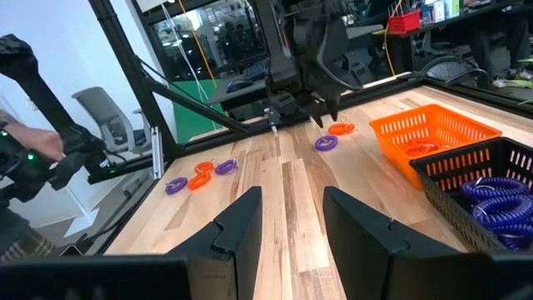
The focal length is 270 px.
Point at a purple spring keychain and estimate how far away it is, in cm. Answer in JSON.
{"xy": [176, 184], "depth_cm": 60.0}
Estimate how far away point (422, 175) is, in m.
0.306
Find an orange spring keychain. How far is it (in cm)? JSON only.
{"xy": [341, 128], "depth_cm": 60.6}
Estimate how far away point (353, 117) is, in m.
0.658
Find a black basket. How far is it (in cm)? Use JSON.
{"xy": [498, 157], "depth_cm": 31.0}
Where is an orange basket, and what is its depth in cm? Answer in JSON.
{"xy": [428, 127], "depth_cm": 44.9}
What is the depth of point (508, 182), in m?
0.286
